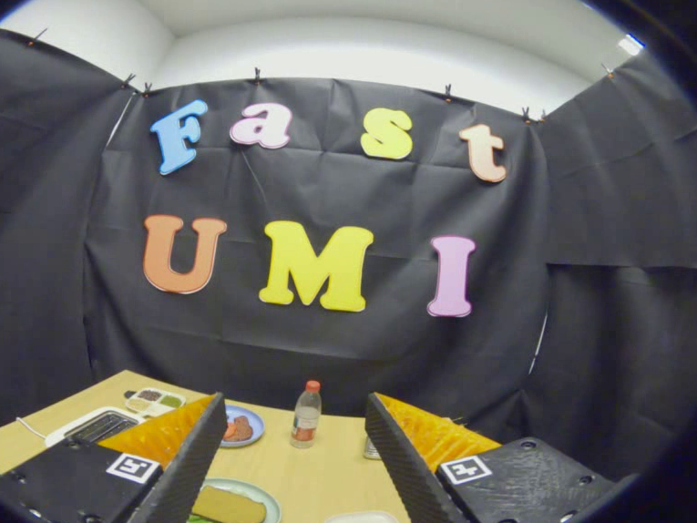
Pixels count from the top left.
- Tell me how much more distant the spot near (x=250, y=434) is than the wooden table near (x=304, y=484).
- 15.3 centimeters
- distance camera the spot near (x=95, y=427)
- 28.3 centimeters
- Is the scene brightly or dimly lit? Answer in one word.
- Brightly
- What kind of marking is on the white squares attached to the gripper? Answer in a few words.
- Black-and-white fiducial marker patterns
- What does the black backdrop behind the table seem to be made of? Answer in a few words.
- Black fabric or cloth
